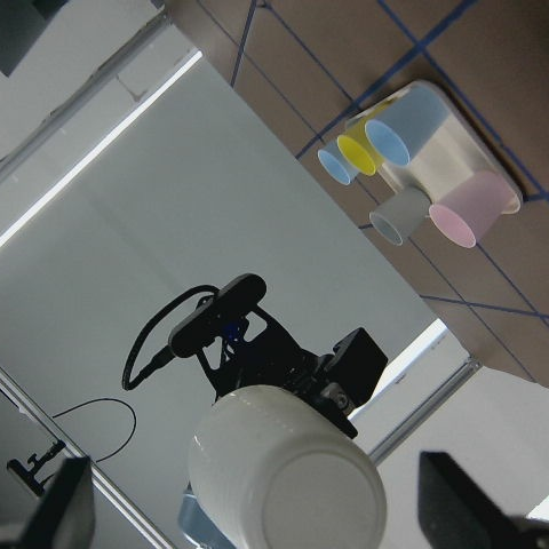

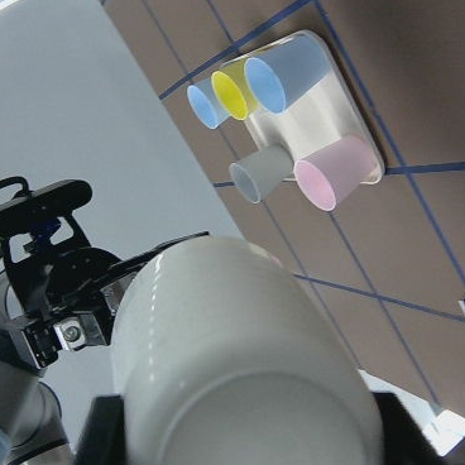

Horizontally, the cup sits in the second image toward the right.
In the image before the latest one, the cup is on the right.
